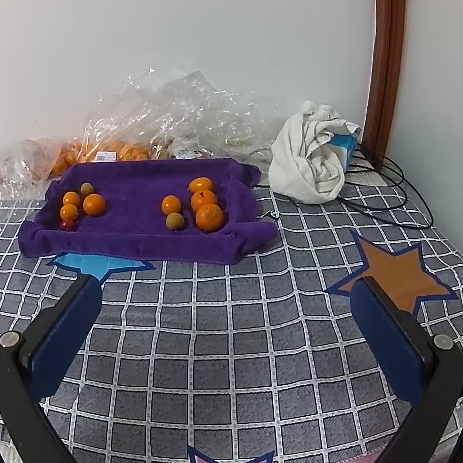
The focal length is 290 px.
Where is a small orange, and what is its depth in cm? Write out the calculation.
Location: (210, 218)
Edges: (195, 217), (224, 217)
Span in the image = 224 − 195 = 29 px
True span ≈ 4.2 cm
Distance = focal length × true span / span in the image = 290 × 4.2 / 29 = 42.0 cm
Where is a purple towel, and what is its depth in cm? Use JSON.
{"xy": [113, 235], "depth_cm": 38.8}
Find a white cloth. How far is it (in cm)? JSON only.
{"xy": [306, 171], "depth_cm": 46.3}
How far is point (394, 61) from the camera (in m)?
0.548
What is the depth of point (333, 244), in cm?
40.7
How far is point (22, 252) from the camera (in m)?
0.384
